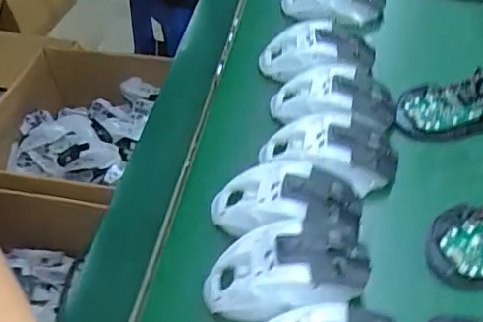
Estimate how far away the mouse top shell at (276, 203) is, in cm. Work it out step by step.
Edge pixels: (210, 212), (360, 200)
True span ≈ 11.7 cm
Apparent span = √((360 − 210)² + (212 − 200)²) = 150 px
Focal length ≈ 550 px
Depth = focal length × true span ÷ apparent span = 550 × 11.7 ÷ 150 = 42.9 cm
